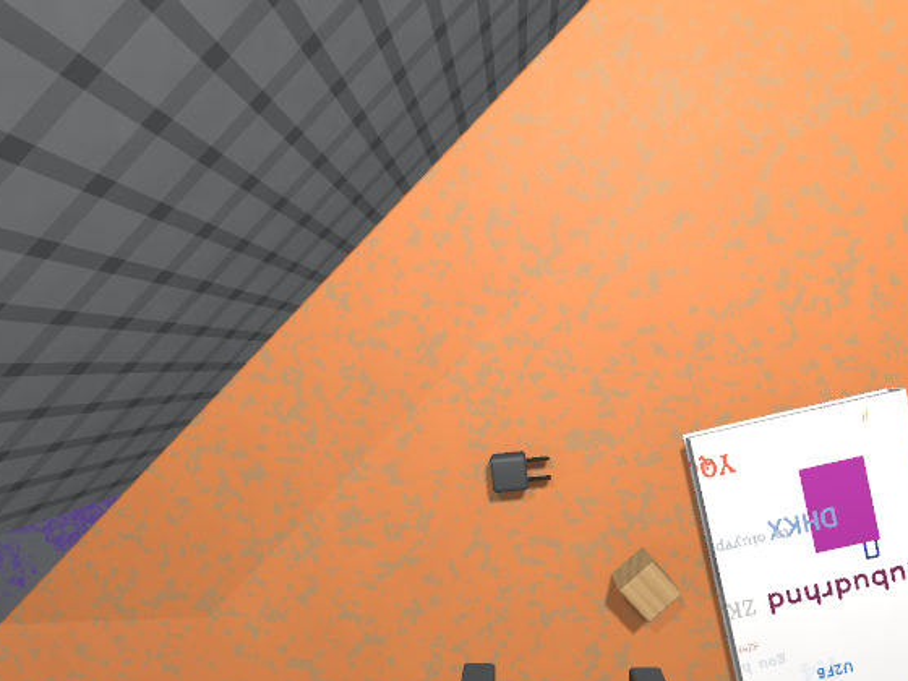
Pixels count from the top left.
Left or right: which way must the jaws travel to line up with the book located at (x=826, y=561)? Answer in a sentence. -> Compared with the jaws, the book located at (x=826, y=561) is off to the right.
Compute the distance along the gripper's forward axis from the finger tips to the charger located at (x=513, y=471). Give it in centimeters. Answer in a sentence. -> The gripper's remaining advance to be level with the charger located at (x=513, y=471) is 20.1cm.
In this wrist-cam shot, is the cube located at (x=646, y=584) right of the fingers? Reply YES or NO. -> YES
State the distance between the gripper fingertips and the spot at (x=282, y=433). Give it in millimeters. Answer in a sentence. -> The straight-line distance between the gripper tips and the spot at (x=282, y=433) is 277mm.
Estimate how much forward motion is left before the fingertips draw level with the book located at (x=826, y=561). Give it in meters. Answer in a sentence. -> The remaining forward travel before the fingers are even with the book located at (x=826, y=561) is 0.201m.
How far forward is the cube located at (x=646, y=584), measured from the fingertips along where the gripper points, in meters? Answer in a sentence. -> The fingertips would draw level with the cube located at (x=646, y=584) after a forward move of 0.188m.
